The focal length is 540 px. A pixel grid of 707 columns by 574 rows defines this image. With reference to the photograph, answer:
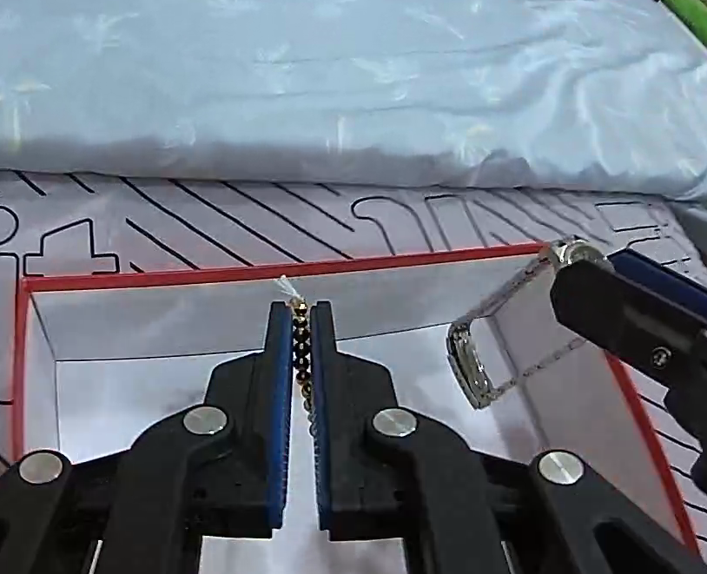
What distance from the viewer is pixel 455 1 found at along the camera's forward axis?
0.442 metres

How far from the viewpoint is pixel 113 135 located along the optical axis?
23.4cm

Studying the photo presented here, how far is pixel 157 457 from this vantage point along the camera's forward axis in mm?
75

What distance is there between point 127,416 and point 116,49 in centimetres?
20.4

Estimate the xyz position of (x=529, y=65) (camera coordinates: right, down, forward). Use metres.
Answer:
(0.154, -0.181, 0.409)

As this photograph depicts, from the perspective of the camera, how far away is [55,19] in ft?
0.839

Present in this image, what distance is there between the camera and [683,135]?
46.6cm

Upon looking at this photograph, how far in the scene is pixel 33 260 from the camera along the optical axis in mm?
219

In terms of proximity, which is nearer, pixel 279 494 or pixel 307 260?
pixel 279 494

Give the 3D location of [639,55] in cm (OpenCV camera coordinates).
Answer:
(37.0, -26.9, 55.8)

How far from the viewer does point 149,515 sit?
2.52 inches

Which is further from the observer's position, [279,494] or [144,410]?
[144,410]

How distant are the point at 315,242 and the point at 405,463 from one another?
8.39 inches

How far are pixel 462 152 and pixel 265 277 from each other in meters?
0.176

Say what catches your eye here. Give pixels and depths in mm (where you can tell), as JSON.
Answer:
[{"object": "thin gold bead bracelet", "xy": [300, 361]}, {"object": "wristwatch", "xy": [474, 366], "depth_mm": 189}, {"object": "red box", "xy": [20, 361], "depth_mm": 142}, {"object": "pale blue quilt", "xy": [214, 5], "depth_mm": 315}]

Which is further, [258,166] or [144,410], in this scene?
[258,166]

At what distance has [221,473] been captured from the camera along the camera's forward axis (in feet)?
0.255
